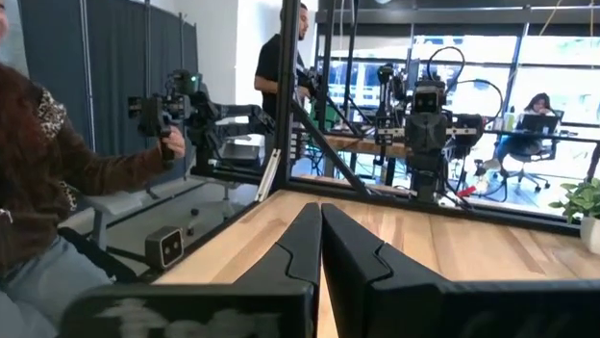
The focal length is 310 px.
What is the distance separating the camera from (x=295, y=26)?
28.96 inches

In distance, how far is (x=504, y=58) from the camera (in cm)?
384.3

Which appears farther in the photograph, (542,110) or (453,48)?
(453,48)

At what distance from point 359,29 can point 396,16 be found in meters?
0.493

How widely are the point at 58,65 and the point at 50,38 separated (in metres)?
0.174

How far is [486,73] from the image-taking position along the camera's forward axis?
3925 millimetres

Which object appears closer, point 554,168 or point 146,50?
point 146,50

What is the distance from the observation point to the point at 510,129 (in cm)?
359.8

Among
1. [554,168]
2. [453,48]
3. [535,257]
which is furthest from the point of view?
[453,48]

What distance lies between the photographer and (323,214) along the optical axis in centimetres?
9.6

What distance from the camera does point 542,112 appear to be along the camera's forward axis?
140.83 inches

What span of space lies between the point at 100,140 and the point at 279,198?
89.65 inches

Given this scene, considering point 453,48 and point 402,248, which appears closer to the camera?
point 402,248

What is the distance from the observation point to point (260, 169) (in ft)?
2.966

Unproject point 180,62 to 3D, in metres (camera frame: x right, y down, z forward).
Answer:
(-1.234, -1.100, 3.199)

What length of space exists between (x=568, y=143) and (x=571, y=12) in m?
1.532

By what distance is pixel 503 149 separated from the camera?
3645 millimetres

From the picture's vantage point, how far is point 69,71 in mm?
2159

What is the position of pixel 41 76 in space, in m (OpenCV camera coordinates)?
(-1.668, -0.596, 1.986)

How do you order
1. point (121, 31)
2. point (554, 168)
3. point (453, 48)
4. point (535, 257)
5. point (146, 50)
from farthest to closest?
point (453, 48) > point (554, 168) > point (146, 50) > point (121, 31) > point (535, 257)

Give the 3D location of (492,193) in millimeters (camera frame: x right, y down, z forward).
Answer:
(2211, 275, 3597)

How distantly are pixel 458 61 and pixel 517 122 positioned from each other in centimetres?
104.4

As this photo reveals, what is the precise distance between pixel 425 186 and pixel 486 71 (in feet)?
13.106
